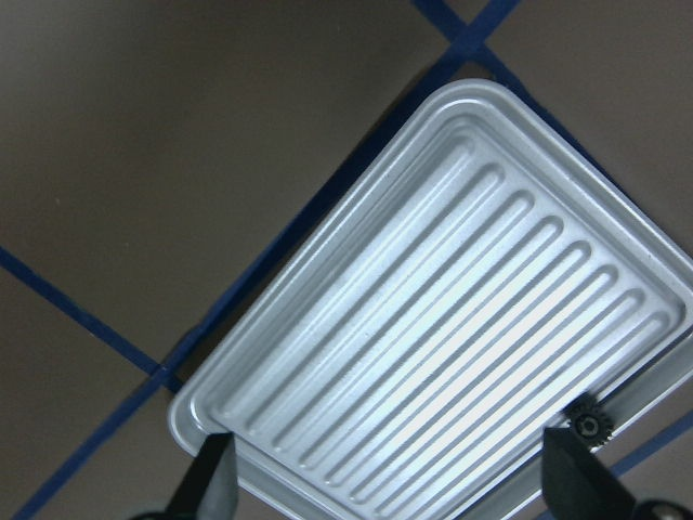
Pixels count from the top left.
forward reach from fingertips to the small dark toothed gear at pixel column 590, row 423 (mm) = 113
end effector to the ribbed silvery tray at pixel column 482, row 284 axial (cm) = 10.7
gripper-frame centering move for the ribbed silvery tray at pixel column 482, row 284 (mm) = right by 57 and up by 33
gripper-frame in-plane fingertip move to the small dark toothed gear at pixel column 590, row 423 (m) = right by 0.121 and down by 0.045
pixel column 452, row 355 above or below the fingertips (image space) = above
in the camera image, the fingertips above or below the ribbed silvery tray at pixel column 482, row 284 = below
